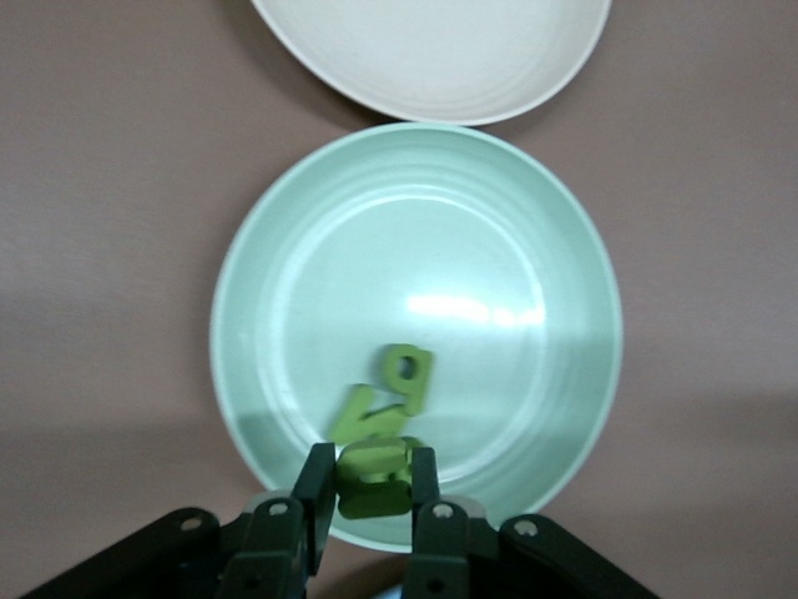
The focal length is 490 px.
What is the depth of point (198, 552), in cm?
10.5
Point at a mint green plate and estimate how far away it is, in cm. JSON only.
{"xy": [430, 237], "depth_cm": 24.5}
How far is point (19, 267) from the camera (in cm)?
20.2
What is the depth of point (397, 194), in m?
0.24
